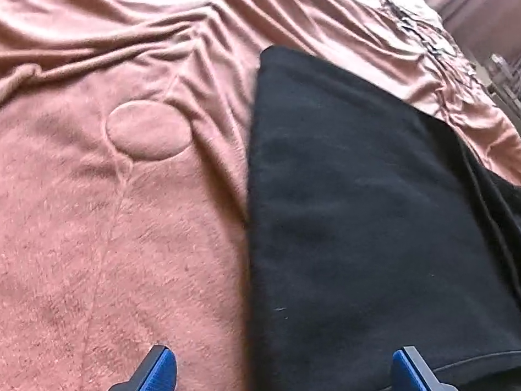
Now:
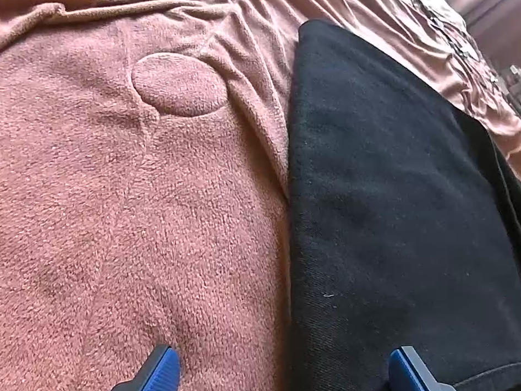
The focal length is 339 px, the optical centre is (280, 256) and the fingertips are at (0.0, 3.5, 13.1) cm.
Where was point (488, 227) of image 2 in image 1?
[457, 226]
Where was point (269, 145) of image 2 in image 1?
[230, 178]
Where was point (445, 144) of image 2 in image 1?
[410, 150]
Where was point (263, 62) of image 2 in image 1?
[223, 98]
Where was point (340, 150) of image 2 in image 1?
[297, 174]
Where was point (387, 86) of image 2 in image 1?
[347, 103]
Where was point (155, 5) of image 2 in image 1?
[122, 54]
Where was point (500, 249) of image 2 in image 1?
[471, 247]
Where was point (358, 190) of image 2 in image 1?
[314, 209]
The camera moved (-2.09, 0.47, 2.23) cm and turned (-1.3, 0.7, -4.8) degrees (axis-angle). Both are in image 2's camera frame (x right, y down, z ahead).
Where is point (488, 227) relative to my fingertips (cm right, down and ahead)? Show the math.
Match in image 1: (457, 226)
Lens distortion: too large to triangulate
Depth ≈ 23.8 cm
Right of the camera ≈ 17.0 cm
Down from the camera ≈ -2.4 cm
From the fingertips = (right, down, depth) - fingertips = (17.0, -2.4, 23.8) - (0.0, 3.5, 13.1) = (17.0, -5.9, 10.7) cm
Between the fingers? no
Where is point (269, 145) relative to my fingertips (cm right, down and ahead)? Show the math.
Match in image 1: (230, 178)
Lens distortion: small
Without the rotation = (230, 178) rotated by (1.3, -0.7, 4.8) degrees = (233, 166)
Parallax in x = 233 - 269 = -36 px
Pixels from centre = 233 - 280 = -47 px
Depth = (focal length * move right - pixels from centre * move ahead) / parallax = (339 * (-2.09) - (-47) * 2.23) / (-36) = (-708.51 - (-104.81)) / (-36) = -603.7 / (-36) = 16.8 cm
Right of the camera ≈ -0.5 cm
Down from the camera ≈ -5.8 cm
From the fingertips = (right, down, depth) - fingertips = (-0.5, -5.8, 16.8) - (0.0, 3.5, 13.1) = (-0.5, -9.3, 3.7) cm
Between the fingers? no
